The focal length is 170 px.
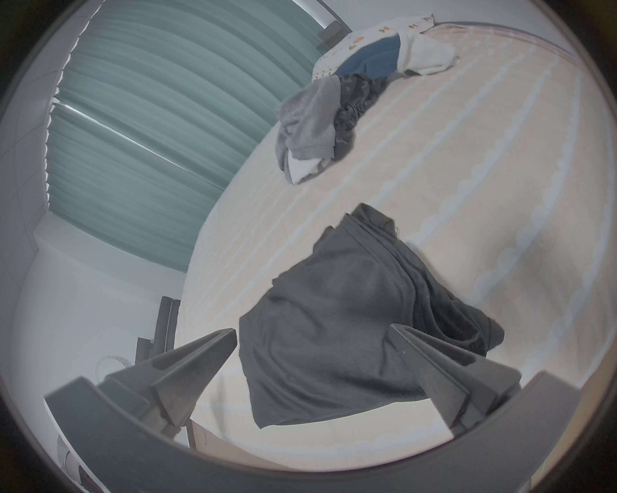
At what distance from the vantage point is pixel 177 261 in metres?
2.04

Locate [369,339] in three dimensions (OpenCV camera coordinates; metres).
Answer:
(0.055, 0.083, 0.133)

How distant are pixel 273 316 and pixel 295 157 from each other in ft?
0.92

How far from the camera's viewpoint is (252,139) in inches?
50.38

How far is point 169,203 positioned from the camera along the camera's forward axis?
4.763 ft

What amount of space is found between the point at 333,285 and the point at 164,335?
2613 mm

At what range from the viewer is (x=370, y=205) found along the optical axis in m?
0.20

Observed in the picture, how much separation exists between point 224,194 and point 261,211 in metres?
0.92

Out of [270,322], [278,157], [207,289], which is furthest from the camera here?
[207,289]

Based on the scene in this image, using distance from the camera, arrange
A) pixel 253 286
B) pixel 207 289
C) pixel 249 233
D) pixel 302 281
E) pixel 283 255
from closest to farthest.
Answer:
pixel 302 281
pixel 283 255
pixel 253 286
pixel 249 233
pixel 207 289

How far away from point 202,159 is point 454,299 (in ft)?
5.93

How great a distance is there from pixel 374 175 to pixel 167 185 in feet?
6.38

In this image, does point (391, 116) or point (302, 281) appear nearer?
point (302, 281)

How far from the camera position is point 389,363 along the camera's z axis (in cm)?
11.3

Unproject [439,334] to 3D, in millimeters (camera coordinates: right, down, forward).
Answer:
(101, 68, 98)

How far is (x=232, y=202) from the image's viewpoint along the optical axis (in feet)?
2.64

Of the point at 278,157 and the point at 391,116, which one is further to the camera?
the point at 278,157

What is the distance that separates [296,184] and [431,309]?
0.34 metres

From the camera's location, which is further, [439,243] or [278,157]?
[278,157]

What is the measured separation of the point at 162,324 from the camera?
163.2 cm

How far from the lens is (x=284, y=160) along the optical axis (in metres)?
0.40

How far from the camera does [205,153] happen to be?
1245 mm

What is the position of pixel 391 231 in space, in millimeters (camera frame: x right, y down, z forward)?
(90, -16, 167)
